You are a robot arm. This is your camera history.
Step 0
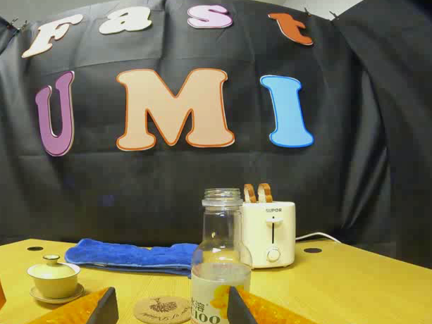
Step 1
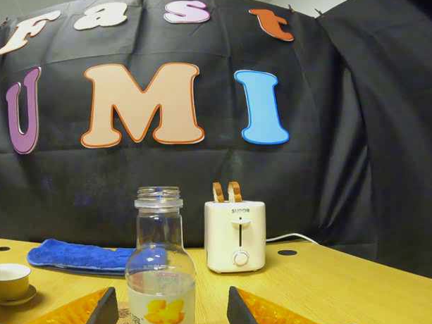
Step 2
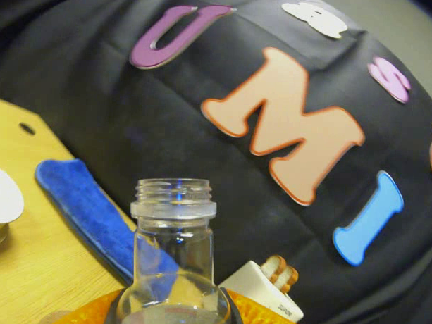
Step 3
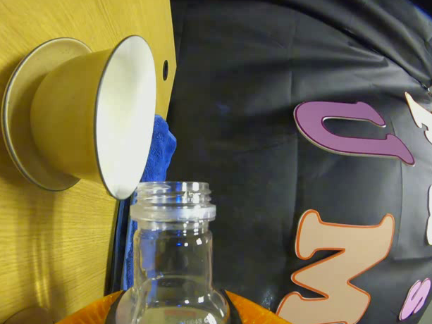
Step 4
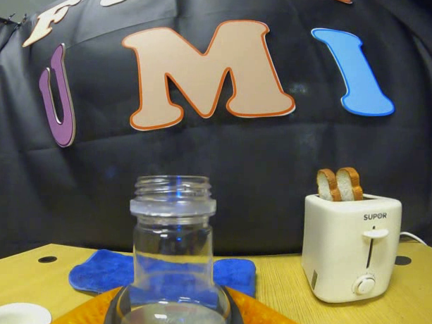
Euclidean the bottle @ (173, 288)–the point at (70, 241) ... 750 millimetres
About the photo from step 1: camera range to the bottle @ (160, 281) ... 154 millimetres
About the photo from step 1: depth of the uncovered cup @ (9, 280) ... 178 millimetres
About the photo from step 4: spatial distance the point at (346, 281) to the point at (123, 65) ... 745 millimetres
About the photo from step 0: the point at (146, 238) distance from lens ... 700 millimetres
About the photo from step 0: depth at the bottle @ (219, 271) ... 194 millimetres
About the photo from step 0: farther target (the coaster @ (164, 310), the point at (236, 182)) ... the point at (236, 182)
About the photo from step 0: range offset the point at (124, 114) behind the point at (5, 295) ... 531 millimetres
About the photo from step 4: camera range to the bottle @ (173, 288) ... 89 millimetres
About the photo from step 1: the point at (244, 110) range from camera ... 765 millimetres
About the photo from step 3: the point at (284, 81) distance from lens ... 697 millimetres
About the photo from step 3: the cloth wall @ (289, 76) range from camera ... 695 millimetres
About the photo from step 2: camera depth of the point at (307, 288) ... 536 millimetres
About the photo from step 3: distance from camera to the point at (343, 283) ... 455 millimetres
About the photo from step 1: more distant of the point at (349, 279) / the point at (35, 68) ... the point at (35, 68)
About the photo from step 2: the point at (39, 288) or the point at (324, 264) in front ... the point at (39, 288)
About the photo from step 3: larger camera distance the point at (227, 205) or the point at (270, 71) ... the point at (270, 71)
